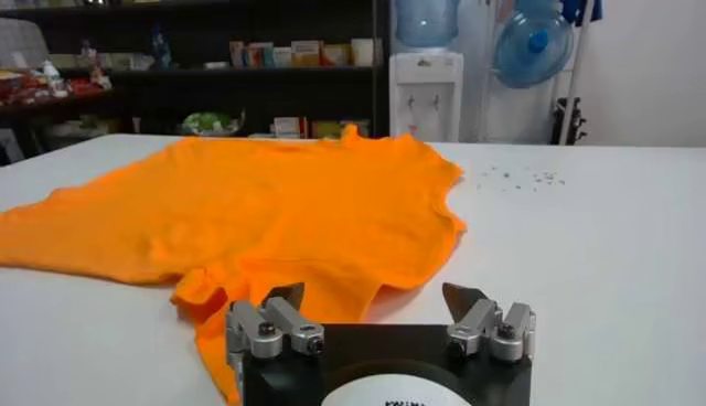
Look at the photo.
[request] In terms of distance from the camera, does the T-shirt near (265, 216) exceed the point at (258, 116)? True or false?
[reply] False
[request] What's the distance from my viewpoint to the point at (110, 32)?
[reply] Approximately 2.07 m
